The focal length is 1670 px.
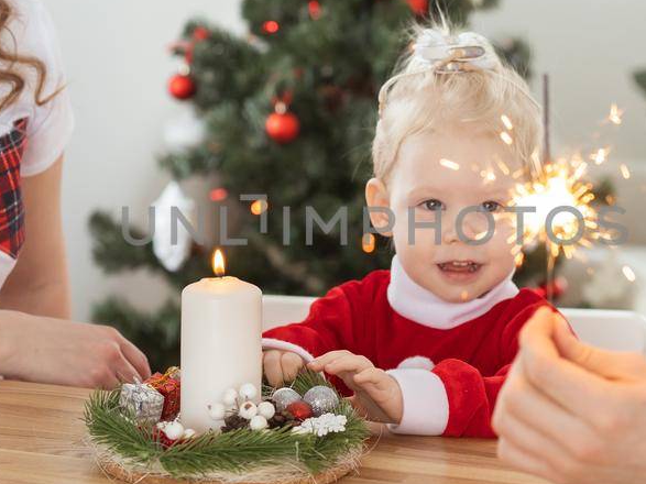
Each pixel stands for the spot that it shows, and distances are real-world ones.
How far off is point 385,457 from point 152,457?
0.22 meters

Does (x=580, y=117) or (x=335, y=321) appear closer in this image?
(x=335, y=321)

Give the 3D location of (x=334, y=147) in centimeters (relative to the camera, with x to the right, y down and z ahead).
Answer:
(2, -20, 360)

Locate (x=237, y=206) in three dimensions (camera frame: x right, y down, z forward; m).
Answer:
(-0.19, -0.08, 3.66)

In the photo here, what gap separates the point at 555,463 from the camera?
107cm

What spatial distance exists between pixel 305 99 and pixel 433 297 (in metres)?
1.83

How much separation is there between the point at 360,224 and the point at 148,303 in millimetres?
800

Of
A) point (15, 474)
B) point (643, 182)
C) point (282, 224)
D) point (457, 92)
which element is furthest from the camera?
point (643, 182)

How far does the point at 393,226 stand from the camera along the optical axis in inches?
70.7

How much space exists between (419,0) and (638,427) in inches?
102

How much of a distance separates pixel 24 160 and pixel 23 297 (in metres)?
0.20

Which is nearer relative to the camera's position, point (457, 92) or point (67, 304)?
point (457, 92)

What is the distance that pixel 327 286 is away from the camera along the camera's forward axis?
359cm

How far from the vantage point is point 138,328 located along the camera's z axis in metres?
3.61

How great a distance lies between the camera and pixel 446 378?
4.91 ft

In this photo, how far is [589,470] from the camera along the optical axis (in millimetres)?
1065

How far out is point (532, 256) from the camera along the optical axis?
3.62m

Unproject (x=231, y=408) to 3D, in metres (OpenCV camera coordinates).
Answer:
(-0.07, 0.14, 1.37)

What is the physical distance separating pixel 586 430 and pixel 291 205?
8.50ft

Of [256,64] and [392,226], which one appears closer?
[392,226]

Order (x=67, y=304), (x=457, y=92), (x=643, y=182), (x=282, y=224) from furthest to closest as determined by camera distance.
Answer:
(x=643, y=182), (x=282, y=224), (x=67, y=304), (x=457, y=92)

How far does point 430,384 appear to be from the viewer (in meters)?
1.48

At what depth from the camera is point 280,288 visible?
3711mm
